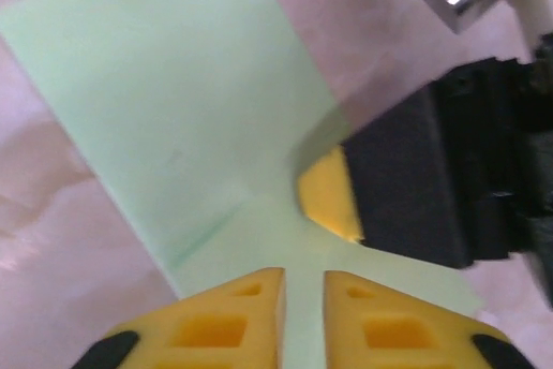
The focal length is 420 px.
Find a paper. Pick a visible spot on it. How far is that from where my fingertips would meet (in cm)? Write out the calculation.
Where the fingertips would meet: pixel (305, 290), depth ≈ 9.4 cm
Paper: pixel (166, 58), depth ≈ 16.0 cm
Ahead = object depth - fingertip depth = 16.0 - 9.4 = 6.6 cm
Right of the fingertips ≈ -5.2 cm
Down from the fingertips ≈ -6.4 cm
Straight-line distance = sqrt(ahead^2 + right^2 + down^2) = sqrt(6.6^2 + (-5.2)^2 + (-6.4)^2) = 10.6 cm
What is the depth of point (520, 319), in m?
0.224
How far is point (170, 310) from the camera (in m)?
0.071
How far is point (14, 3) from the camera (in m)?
0.140
